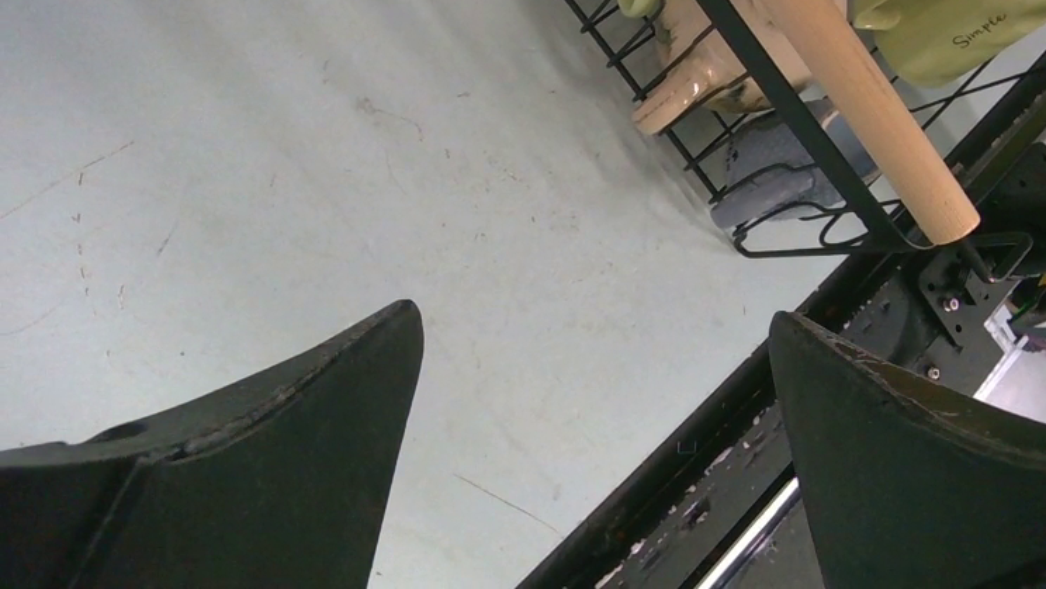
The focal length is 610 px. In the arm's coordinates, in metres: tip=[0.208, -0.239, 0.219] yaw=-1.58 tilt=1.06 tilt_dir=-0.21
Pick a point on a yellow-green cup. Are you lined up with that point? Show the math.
Yellow-green cup: pixel (958, 6)
Where the gripper would land if it went straight down: (472, 337)
Error right in the picture ≈ 0.287 m
Error up in the picture ≈ 0.209 m
Picture right, in the arm's axes = (cos(yaw), sin(yaw)) = (cos(-1.58), sin(-1.58)) = (-0.009, -1.000)
Picture up, in the arm's axes = (-sin(yaw), cos(yaw)) = (1.000, -0.009)
Move = error right × picture right + error up × picture up = 0.287 × (-0.009, -1.000) + 0.209 × (1.000, -0.009) = (0.206, -0.289) m
New position = tip + move = (0.208, -0.239) + (0.206, -0.289) = (0.414, -0.528) m
Length of the move = √(0.206² + (-0.289)²) = 0.355 m
Lined up (within 0.02 m)? 0.355 ≥ 0.02, so no
